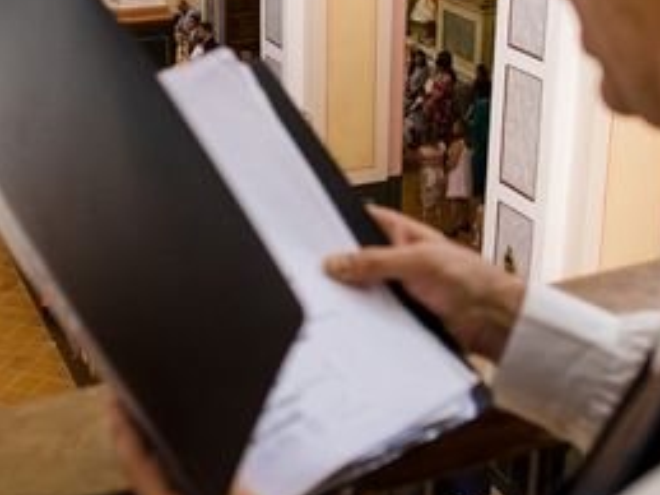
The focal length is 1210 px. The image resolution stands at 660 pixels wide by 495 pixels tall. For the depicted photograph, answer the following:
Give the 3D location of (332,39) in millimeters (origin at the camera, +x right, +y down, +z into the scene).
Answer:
(20, -1641, 9428)

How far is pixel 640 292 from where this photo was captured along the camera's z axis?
4.59ft

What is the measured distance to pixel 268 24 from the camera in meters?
10.0

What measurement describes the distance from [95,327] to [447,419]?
0.35 meters

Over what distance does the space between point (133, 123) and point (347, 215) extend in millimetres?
464

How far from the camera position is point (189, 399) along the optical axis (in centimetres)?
89

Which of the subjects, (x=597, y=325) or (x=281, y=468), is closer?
(x=281, y=468)

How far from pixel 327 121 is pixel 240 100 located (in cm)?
856

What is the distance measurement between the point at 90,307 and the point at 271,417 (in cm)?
22

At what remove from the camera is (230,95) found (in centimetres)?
119

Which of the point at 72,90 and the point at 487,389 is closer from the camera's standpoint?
the point at 72,90

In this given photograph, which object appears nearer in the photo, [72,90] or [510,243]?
[72,90]

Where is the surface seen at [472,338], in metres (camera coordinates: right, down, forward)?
(0.15, 0.09, 1.29)

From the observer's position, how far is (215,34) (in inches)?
532

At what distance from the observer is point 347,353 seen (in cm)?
112

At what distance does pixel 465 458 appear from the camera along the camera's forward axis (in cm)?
122

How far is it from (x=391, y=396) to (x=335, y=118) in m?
8.74

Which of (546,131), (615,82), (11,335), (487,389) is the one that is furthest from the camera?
(11,335)

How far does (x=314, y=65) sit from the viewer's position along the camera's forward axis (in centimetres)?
941

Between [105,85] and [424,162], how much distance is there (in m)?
9.17

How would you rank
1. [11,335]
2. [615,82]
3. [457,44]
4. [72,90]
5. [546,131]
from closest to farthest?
1. [72,90]
2. [615,82]
3. [546,131]
4. [11,335]
5. [457,44]

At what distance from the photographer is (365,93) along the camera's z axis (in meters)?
9.77

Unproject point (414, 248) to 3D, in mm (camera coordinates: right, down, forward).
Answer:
(85, 0, 1236)
